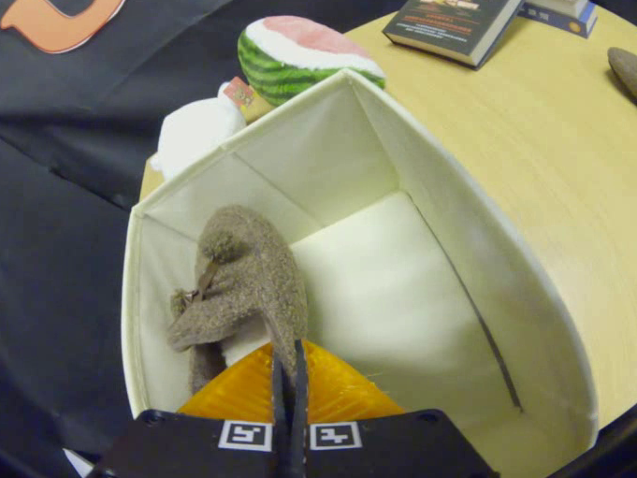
Distance from camera: which is greater, the dark-covered book at pixel (456, 8) or pixel (384, 382)?
=> The dark-covered book at pixel (456, 8).
How far from the camera would you say pixel (393, 383) is? No need to be exact.
=> 21 centimeters.
Pixel (518, 188) is how far from the camera? No need to be exact.
=> 24 centimeters.
How far is pixel (522, 134) from me, looking through this camera? No need to be exact.
=> 26 centimeters.
